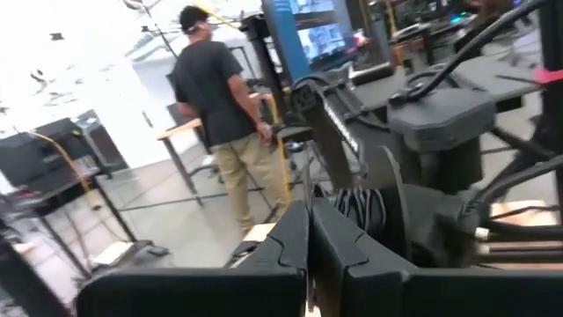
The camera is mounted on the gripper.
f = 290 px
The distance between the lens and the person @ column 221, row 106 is 174 cm.
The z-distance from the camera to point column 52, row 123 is 223 cm.
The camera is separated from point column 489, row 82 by 84 cm.
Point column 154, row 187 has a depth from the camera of 475 cm.
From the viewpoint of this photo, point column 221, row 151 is 186 cm away.
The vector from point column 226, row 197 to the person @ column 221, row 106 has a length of 176 cm.
